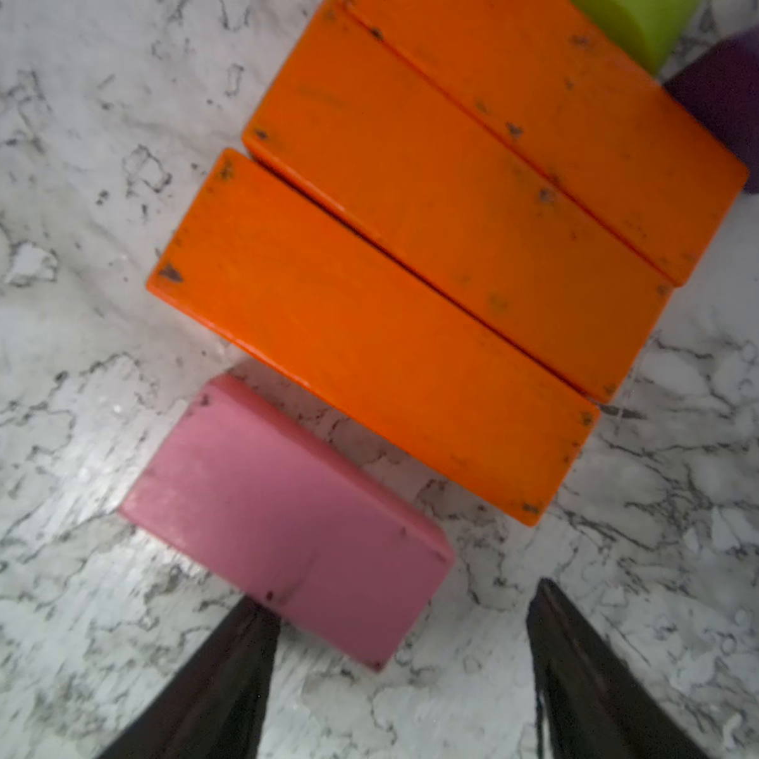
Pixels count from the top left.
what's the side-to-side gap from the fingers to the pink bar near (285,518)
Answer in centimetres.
2.4 cm left
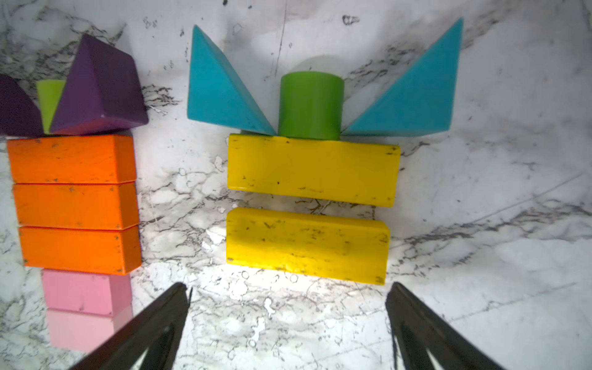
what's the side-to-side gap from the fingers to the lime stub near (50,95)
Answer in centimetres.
14.8 cm left
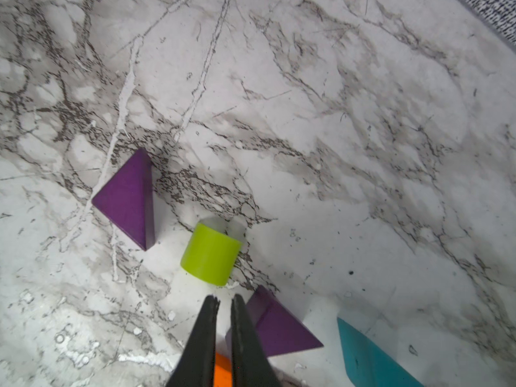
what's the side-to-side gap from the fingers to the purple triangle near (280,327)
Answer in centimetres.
3.2 cm right
